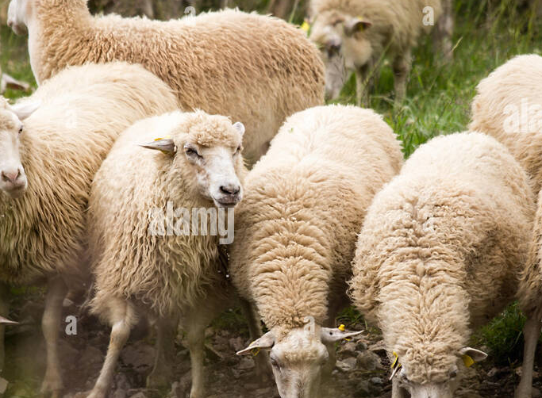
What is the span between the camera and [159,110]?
14222 mm

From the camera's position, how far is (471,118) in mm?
15125

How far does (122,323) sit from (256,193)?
0.92 meters

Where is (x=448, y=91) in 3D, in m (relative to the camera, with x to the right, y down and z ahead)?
(1.29, -0.78, 18.23)

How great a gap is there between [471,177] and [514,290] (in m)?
0.59

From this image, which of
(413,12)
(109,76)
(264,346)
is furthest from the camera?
(413,12)

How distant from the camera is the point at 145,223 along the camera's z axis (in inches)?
468

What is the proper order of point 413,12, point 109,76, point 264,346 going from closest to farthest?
point 264,346 < point 109,76 < point 413,12

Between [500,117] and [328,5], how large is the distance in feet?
13.0

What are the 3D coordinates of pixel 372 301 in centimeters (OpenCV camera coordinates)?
(47, 48, 1164)

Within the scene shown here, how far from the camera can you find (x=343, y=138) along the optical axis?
44.0 feet

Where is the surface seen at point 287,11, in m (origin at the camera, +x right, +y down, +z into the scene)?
(0.15, -1.67, 22.31)

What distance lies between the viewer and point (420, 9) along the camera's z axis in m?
18.8

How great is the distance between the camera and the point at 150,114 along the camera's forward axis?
14.1 m

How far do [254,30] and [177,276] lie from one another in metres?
3.99

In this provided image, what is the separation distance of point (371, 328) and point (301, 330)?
2472 mm

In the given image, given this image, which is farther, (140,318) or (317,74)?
(317,74)

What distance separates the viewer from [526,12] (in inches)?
822

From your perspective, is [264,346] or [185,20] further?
[185,20]

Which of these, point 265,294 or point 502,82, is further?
point 502,82

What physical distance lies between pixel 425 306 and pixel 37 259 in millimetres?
2426

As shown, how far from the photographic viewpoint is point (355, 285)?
11.8m

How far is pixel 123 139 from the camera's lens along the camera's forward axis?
13.1 m
